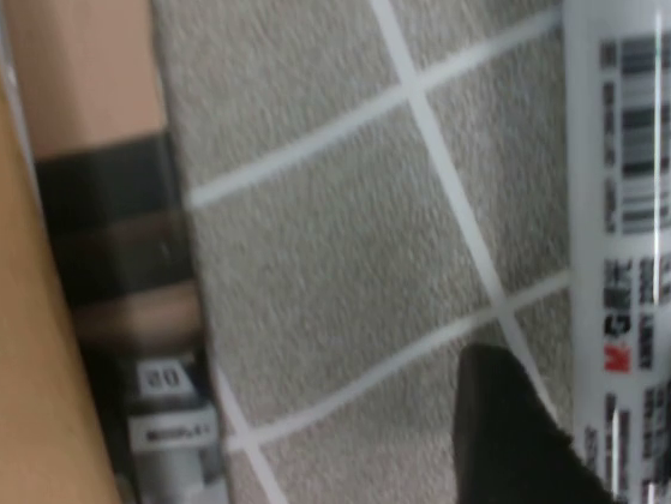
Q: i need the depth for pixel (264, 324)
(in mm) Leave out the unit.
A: 120
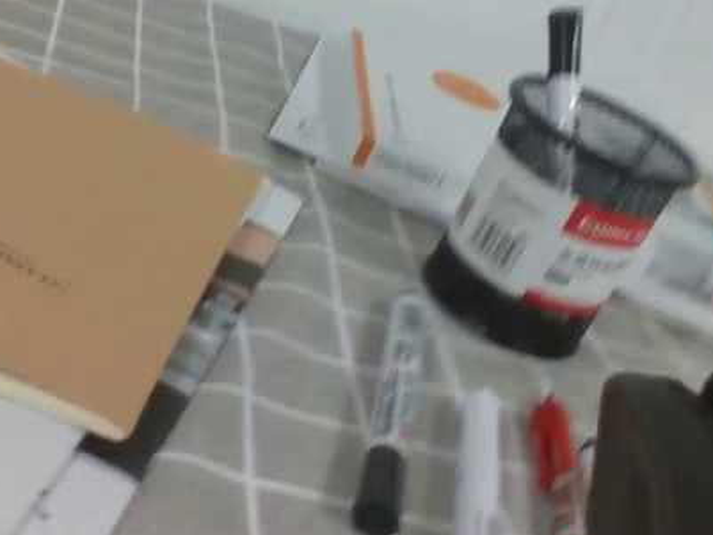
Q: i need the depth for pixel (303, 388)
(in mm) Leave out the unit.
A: 406
